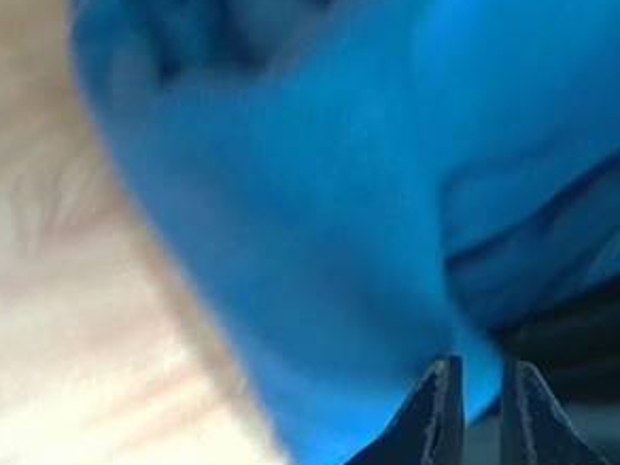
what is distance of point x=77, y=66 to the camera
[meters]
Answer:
0.145m.
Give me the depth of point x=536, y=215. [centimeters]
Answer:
19.9cm.
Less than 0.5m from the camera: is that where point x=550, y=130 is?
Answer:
Yes.
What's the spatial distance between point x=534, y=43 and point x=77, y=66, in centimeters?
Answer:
8.9cm.
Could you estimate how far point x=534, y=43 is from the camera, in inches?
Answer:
7.2in.
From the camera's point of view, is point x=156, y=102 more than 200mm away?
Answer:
No.
